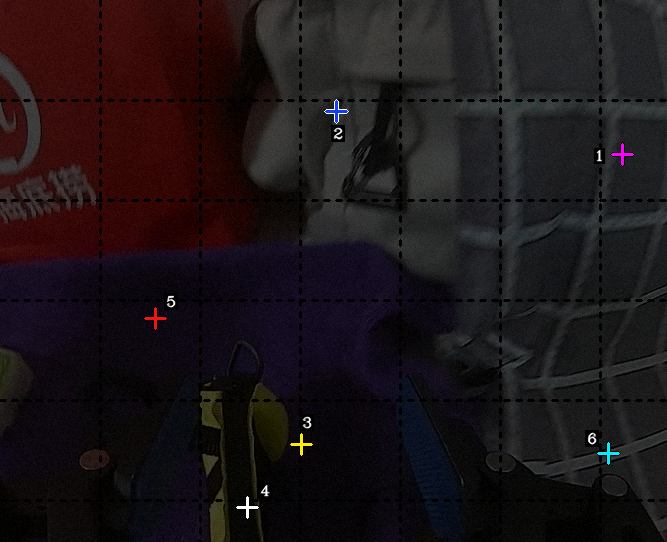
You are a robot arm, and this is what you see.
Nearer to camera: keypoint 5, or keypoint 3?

It's keypoint 3.

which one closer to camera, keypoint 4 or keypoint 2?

Keypoint 4 is closest.

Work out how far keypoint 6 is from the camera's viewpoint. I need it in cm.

Depth: 14.3 centimetres.

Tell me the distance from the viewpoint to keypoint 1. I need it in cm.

Approximately 11.5 centimetres.

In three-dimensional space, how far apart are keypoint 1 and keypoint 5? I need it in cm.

About 25.3 centimetres.

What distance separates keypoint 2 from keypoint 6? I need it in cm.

It's about 20.9 centimetres.

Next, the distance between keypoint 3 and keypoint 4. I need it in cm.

Roughly 8.6 centimetres.

